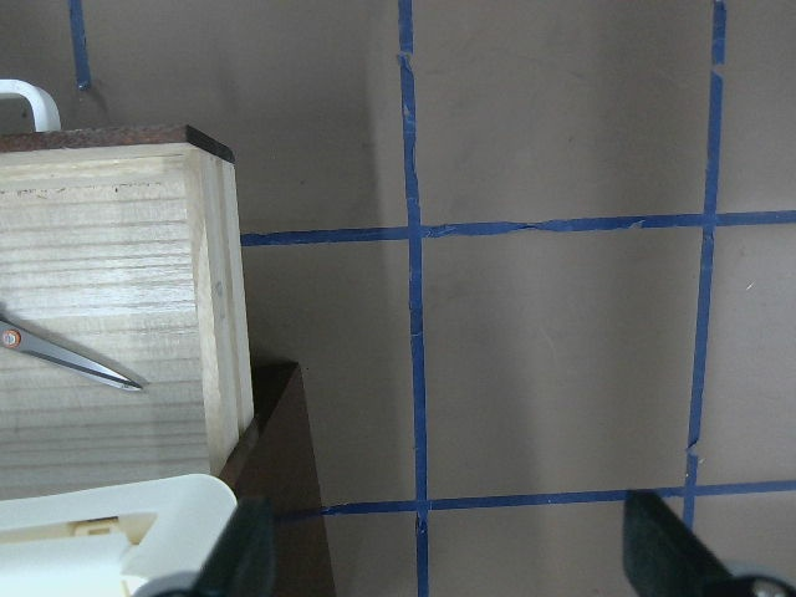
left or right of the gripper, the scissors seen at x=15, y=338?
left
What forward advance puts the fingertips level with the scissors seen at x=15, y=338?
186 millimeters
